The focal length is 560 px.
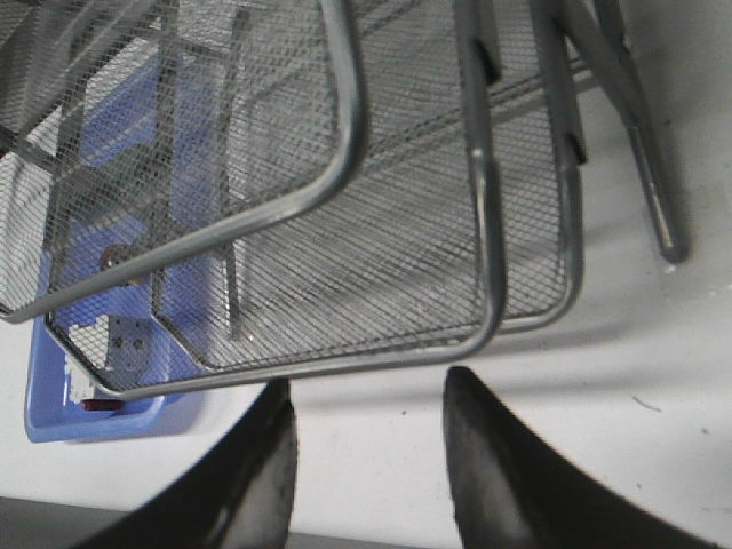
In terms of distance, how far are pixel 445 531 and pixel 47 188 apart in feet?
0.835

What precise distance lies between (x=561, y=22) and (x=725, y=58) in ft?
0.279

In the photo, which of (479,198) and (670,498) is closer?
(479,198)

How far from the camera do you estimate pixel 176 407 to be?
440 mm

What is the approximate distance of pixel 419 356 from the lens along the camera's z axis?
0.661 ft

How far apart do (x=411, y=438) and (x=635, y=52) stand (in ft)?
0.695

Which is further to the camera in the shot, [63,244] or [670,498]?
[63,244]

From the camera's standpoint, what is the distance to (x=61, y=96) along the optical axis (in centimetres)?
29.6

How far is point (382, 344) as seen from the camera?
0.239m

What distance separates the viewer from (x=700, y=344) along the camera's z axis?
0.214m

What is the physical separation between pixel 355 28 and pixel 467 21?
4.6 centimetres

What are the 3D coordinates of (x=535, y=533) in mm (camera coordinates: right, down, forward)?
(19, 29, 62)

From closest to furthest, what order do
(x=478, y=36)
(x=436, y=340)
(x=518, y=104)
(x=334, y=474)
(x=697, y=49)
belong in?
(x=478, y=36), (x=436, y=340), (x=697, y=49), (x=518, y=104), (x=334, y=474)

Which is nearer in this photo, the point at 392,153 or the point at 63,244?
the point at 63,244

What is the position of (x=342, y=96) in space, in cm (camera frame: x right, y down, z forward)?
(-0.4, -3.4, 11.7)

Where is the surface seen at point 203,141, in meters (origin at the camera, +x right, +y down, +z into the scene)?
(-0.066, -0.050, 0.234)

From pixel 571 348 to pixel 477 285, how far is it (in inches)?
4.32

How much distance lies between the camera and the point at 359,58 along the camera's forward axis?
11.4 cm

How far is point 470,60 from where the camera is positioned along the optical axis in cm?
14.4

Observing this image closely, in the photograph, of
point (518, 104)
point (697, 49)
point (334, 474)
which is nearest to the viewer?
point (697, 49)

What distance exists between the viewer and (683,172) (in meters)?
0.231

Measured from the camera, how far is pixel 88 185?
26.4 cm

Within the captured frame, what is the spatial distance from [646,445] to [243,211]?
0.179 m
